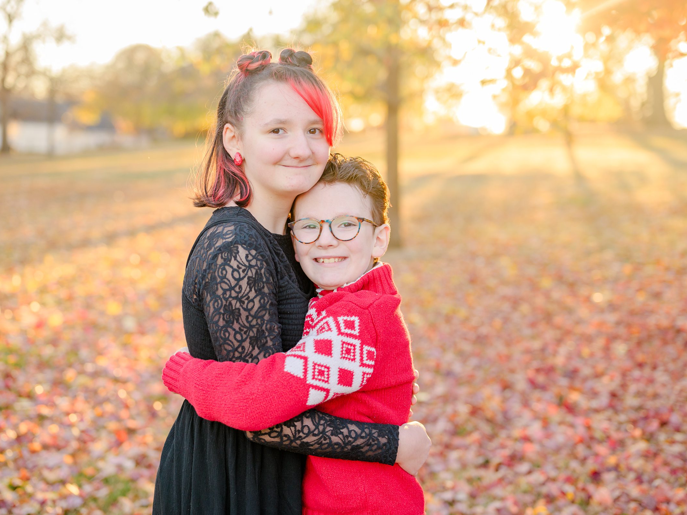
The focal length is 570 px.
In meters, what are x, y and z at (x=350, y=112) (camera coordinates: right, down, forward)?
(0.16, -3.13, 12.19)

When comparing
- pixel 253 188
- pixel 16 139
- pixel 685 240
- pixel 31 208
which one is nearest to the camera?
pixel 253 188

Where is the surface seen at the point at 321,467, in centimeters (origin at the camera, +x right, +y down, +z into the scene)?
(-8, 74, 199)

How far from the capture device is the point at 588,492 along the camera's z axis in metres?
4.42

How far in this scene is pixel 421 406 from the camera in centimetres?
600

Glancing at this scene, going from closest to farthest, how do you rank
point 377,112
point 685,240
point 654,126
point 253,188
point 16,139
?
point 253,188
point 685,240
point 377,112
point 654,126
point 16,139

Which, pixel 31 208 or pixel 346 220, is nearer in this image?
pixel 346 220

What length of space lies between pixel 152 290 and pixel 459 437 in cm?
648

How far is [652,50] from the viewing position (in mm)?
4962

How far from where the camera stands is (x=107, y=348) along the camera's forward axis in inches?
286

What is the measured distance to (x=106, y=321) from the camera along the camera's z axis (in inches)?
325

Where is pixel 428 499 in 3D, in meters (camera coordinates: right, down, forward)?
(0.67, 1.92, 4.50)

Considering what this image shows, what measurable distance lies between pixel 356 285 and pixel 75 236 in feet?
45.9

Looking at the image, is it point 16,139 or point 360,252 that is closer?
point 360,252

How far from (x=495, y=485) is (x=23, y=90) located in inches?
1562

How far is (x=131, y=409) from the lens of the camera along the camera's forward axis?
5783 mm

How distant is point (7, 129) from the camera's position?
4027 centimetres

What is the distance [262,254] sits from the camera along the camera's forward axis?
1.83 meters

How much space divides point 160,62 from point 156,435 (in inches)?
642

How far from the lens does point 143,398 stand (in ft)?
19.8

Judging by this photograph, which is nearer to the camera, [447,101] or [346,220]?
[346,220]

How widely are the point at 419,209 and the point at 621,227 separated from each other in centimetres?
598

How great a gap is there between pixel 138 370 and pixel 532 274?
7.13m
